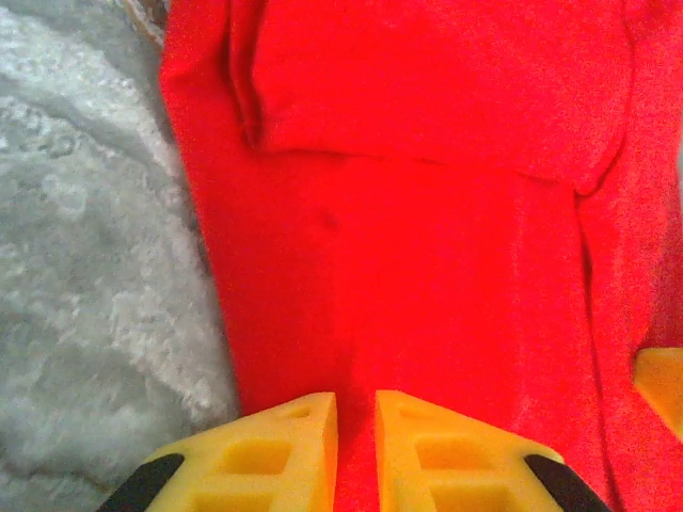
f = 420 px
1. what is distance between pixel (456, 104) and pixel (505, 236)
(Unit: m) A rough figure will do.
Around 0.04 metres, point to point.
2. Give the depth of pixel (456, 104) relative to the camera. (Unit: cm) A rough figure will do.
It's about 11 centimetres away.
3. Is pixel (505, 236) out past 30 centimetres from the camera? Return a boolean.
false
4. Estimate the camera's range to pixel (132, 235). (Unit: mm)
Depth: 71 millimetres.
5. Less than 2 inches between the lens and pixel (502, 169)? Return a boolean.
false
